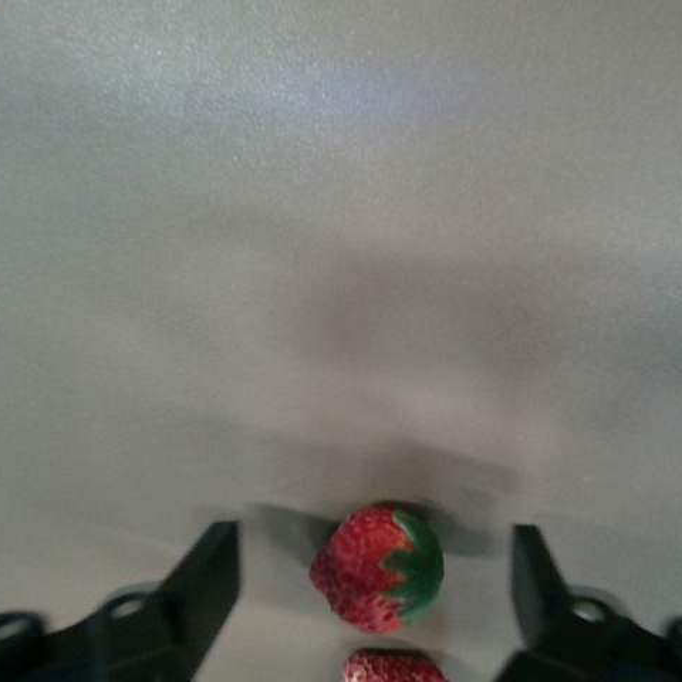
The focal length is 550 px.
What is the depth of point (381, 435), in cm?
15.4
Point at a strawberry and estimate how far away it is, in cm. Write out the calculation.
Location: (377, 571)
Opposite edges: (337, 614), (425, 525)
Span in pixels = sqrt((425 - 337)**2 + (614 - 525)**2) = 125 px
Physical span ~ 3.2 cm
Depth = focal length * physical span / span in pixels = 550 * 3.2 / 125 = 14.1 cm
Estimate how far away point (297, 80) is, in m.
0.131
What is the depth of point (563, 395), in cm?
14.9
